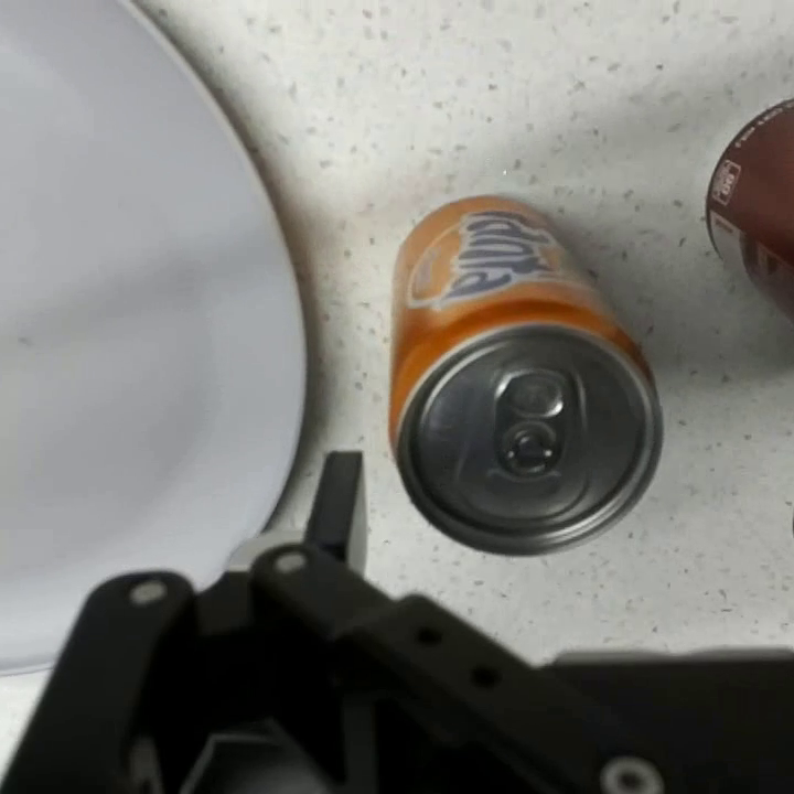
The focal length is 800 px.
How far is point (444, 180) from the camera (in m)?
0.241
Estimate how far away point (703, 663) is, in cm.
9.3
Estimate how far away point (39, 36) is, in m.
0.215
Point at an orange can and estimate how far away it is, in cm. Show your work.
Location: (524, 400)
Opposite edges: (392, 375), (651, 375)
Size in the image = 651 − 392 = 259 px
True size ≈ 5.2 cm
Depth = focal length × true size ÷ size in the image = 800 × 5.2 ÷ 259 = 16.1 cm
